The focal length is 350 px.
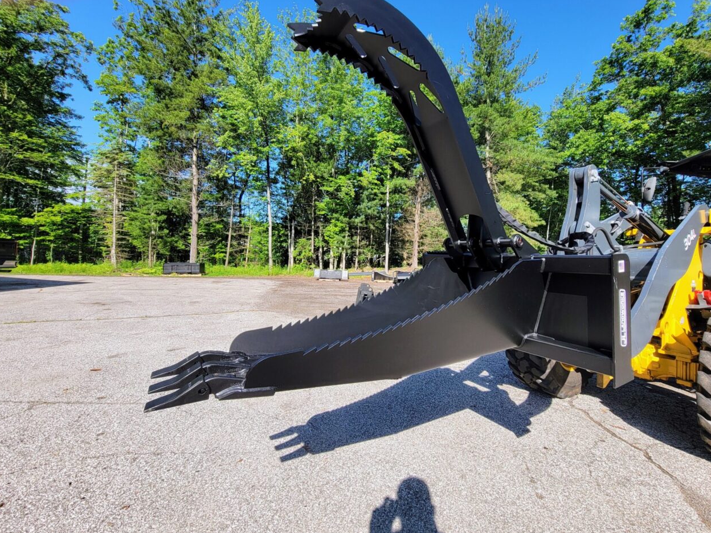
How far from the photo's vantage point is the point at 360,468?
2.09 metres

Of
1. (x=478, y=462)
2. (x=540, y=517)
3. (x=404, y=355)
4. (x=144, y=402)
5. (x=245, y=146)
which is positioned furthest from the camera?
(x=245, y=146)

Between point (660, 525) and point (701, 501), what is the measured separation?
1.22ft

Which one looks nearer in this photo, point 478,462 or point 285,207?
point 478,462

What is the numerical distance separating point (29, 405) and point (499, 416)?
3740mm

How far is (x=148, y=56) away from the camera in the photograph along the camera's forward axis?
21967mm

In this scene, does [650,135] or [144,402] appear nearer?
[144,402]

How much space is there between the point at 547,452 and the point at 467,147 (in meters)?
1.97

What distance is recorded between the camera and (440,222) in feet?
65.6

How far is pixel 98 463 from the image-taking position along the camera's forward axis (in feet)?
7.18

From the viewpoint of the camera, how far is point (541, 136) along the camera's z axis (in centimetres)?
2558

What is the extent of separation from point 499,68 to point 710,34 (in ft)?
29.6

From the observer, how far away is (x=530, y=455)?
2.16 m

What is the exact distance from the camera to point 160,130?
876 inches

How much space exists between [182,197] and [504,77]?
21.5 metres

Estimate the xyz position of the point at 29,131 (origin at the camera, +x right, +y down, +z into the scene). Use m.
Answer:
(-18.16, -7.63, 20.53)

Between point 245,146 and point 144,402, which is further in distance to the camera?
point 245,146

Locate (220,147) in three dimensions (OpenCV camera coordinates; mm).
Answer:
(-8351, -7491, 22255)

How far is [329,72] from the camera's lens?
69.7 ft

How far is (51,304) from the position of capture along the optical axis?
7978 mm

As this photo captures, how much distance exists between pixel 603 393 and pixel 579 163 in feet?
76.8

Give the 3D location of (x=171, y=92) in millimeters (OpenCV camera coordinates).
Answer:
(-11404, -10907, 22249)

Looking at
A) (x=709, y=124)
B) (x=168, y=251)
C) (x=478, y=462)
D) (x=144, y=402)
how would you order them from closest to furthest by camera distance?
(x=478, y=462), (x=144, y=402), (x=709, y=124), (x=168, y=251)
